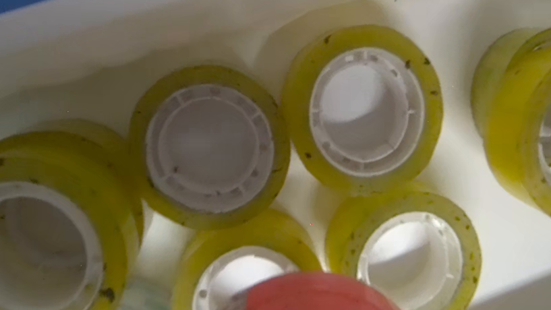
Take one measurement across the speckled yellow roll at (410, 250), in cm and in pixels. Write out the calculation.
Actual size ≈ 5.1 cm
Edge pixels: (345, 201), (472, 297)
Size in pixels = sqrt((472 - 345)^2 + (297 - 201)^2) = 159 px
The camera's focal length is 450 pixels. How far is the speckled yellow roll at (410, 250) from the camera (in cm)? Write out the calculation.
Distance = focal length * actual size / size in pixels = 450 * 5.1 / 159 = 14.4 cm
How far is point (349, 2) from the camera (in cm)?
14.7
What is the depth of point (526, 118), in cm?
12.7
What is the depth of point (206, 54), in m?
0.143
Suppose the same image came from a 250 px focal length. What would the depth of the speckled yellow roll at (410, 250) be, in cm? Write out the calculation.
Distance = focal length * actual size / size in pixels = 250 * 5.1 / 159 = 8.0 cm
